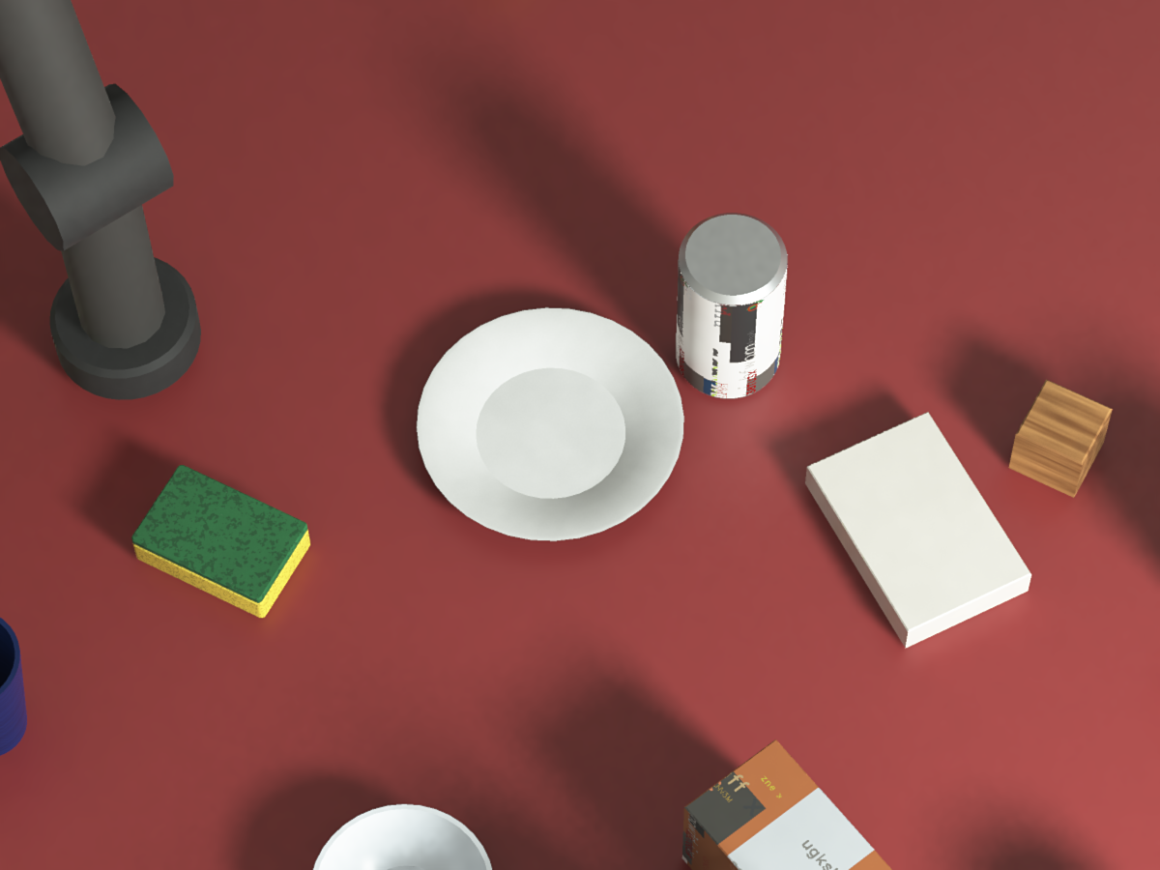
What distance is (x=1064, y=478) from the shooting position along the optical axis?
2106mm

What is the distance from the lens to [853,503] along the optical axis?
2.094m

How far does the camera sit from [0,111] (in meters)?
2.271

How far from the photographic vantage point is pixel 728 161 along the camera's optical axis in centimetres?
224.5

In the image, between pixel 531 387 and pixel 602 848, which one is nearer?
pixel 602 848

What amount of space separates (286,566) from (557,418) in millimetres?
199

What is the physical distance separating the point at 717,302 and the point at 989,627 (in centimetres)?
25.9

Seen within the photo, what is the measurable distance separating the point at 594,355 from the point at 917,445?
0.213m

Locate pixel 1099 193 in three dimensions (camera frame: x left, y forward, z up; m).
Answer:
(-0.339, 2.230, 0.158)

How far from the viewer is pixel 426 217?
2227mm

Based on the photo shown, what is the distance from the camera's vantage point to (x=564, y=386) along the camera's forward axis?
85.01 inches

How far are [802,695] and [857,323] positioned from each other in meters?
0.265

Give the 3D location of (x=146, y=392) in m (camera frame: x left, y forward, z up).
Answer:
(0.274, 2.155, 0.027)

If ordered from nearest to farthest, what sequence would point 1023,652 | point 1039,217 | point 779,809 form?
point 779,809, point 1023,652, point 1039,217

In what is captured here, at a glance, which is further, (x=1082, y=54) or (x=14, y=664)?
(x=1082, y=54)

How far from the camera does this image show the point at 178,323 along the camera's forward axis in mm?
2149

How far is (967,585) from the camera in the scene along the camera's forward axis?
2.066 meters
